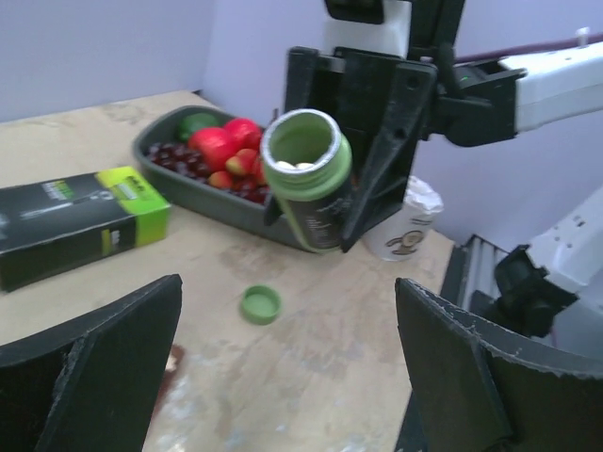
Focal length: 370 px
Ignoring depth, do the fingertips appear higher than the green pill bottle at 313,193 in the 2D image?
Nope.

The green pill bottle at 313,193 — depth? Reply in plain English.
Approximately 19.5 cm.

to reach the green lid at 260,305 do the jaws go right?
Nope.

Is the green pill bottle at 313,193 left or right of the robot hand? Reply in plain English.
It's right for the green pill bottle at 313,193.

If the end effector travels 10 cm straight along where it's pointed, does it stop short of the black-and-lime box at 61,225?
Yep.

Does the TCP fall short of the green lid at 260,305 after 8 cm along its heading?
Yep.

